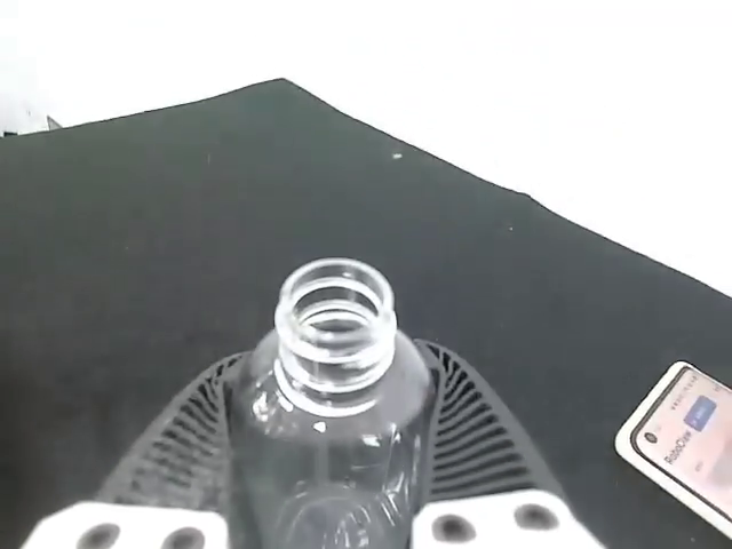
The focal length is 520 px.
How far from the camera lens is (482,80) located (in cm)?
45.9

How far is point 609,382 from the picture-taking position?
301 mm

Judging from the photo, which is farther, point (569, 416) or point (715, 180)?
point (715, 180)

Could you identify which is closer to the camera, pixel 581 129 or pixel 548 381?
pixel 548 381

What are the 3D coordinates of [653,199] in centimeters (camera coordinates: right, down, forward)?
(24.1, -5.5, 42.7)

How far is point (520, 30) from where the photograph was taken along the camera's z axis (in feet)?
1.379

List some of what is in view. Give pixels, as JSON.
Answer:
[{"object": "phone", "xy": [687, 428]}, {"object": "uncapped clear bottle", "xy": [336, 325]}]

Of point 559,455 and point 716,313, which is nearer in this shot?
point 559,455

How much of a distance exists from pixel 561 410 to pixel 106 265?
285 millimetres

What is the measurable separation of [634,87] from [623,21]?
0.049m

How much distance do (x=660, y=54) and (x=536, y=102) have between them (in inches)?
3.80

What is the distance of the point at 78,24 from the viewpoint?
0.724 meters

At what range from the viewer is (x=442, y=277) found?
353 mm

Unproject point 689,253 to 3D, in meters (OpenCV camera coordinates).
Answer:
(0.275, -0.012, 0.436)

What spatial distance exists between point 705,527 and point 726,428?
0.064 metres

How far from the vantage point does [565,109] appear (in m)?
0.433

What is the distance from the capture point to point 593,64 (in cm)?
40.3

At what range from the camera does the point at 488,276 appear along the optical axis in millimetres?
358
